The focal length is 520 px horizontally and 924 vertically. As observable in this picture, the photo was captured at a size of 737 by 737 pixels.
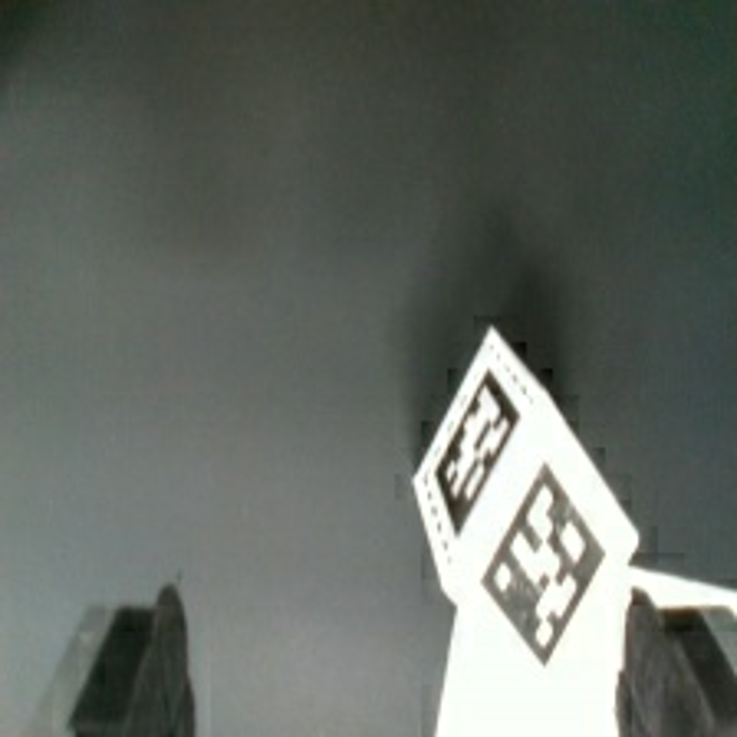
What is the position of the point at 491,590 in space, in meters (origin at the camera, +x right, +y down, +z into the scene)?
(0.025, 0.027, 0.108)

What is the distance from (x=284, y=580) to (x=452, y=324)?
5.7cm

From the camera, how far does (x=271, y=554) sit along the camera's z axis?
0.434 feet

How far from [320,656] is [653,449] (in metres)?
0.096

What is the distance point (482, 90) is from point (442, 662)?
0.282ft

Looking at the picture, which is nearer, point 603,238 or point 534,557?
point 534,557

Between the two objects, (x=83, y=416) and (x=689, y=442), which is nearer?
(x=83, y=416)

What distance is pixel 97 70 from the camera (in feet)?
0.359

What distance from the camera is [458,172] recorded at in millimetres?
123

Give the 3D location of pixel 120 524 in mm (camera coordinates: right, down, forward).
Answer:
(-61, 22, 126)

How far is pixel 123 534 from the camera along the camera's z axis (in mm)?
126

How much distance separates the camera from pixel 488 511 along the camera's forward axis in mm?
105

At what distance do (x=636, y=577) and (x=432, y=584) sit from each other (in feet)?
0.195

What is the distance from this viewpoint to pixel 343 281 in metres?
0.124

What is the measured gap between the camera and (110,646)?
71mm

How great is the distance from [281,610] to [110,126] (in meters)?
0.076

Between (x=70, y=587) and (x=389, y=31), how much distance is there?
10.6 cm

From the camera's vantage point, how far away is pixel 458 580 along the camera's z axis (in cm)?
10.6

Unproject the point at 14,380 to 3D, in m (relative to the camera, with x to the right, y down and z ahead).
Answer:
(-0.081, 0.002, 0.117)

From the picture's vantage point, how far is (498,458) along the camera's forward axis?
0.352 ft

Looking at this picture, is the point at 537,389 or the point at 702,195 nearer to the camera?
the point at 537,389
